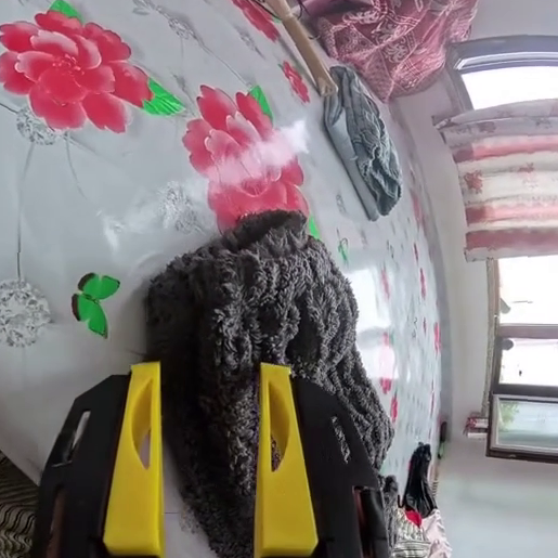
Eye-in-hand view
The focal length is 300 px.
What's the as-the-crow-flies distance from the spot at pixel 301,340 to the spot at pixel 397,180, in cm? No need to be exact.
54

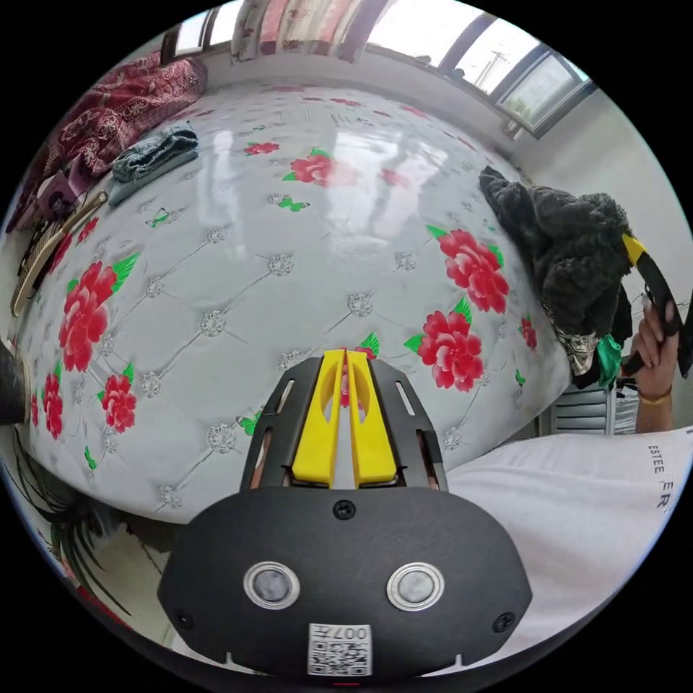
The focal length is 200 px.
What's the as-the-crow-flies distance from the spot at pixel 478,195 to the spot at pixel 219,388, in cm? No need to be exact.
82

